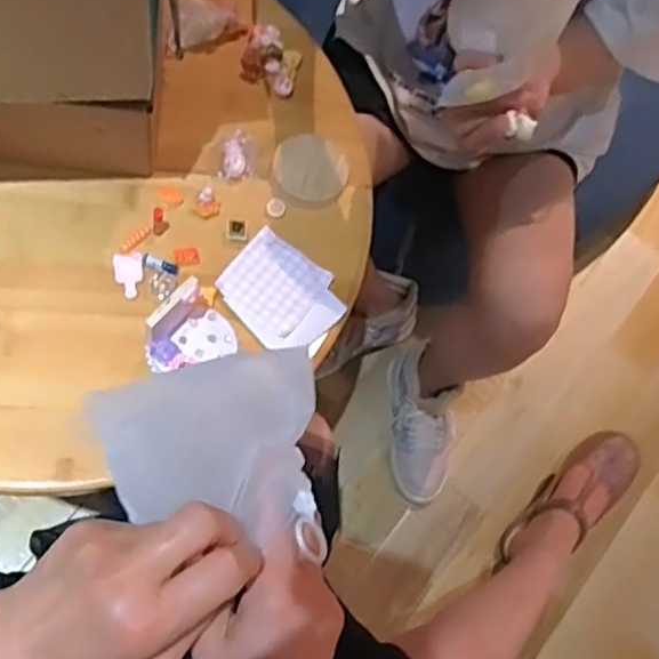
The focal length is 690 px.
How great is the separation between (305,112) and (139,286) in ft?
0.781

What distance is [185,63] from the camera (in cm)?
68.4

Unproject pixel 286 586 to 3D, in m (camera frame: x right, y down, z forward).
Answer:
(-0.023, 0.131, 0.326)

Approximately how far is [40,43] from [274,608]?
39.0cm

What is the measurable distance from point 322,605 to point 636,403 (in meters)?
1.043

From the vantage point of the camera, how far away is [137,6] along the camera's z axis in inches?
18.31

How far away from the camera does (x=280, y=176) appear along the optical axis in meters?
0.654

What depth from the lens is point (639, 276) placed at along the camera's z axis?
4.338 ft

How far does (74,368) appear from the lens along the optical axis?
21.36 inches

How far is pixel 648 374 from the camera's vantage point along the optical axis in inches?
49.76

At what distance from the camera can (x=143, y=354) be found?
562 mm

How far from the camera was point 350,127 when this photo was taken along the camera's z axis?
71.2cm

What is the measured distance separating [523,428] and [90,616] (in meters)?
0.988

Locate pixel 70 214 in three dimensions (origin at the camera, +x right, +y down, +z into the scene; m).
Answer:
(-0.232, -0.094, 0.615)

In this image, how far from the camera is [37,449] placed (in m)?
0.517

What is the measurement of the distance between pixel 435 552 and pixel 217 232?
0.659m

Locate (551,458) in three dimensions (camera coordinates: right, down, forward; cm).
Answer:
(35.9, 22.6, 115.0)

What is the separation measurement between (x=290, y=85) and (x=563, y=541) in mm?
690
